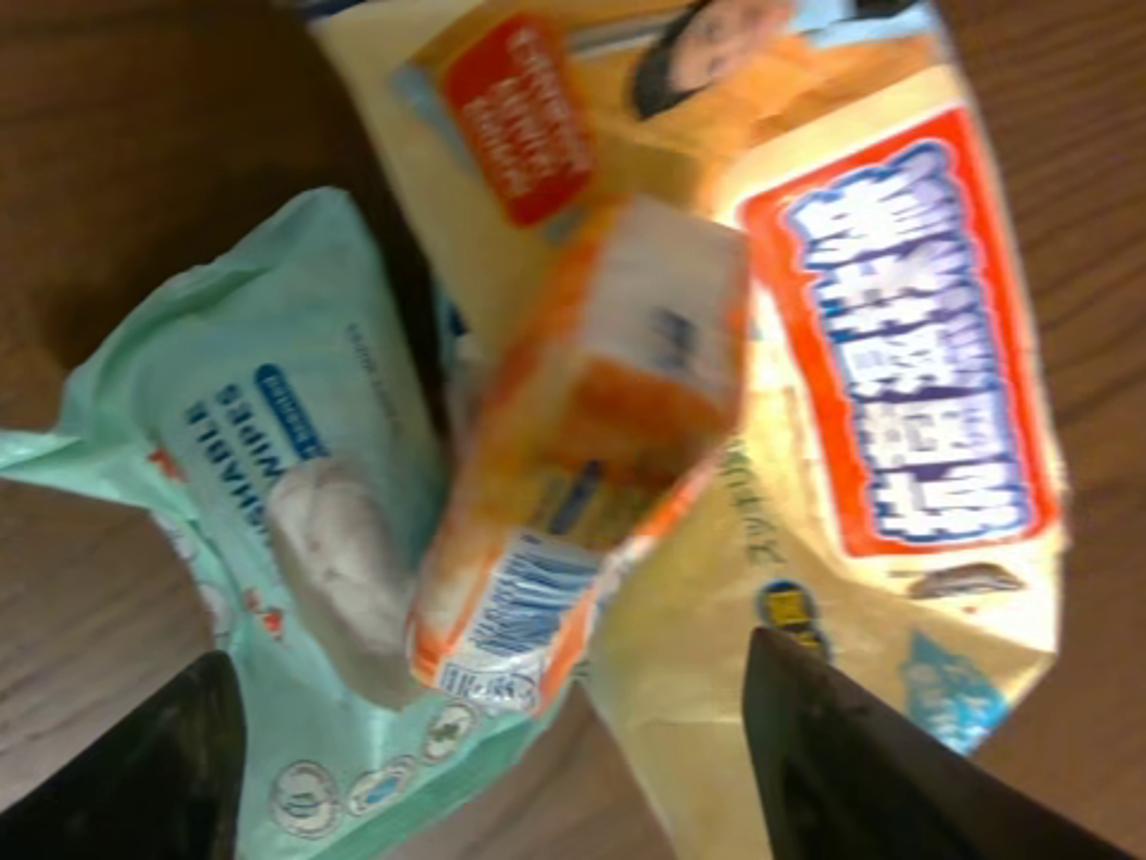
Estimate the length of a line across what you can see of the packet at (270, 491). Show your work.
Real span ≈ 10.7 cm
Endpoints: (145, 302), (471, 794)
Span in the image = √((471 - 145)² + (794 - 302)²) = 590 px
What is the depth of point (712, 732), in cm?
16.4
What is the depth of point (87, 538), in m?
0.15
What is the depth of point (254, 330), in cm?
12.9
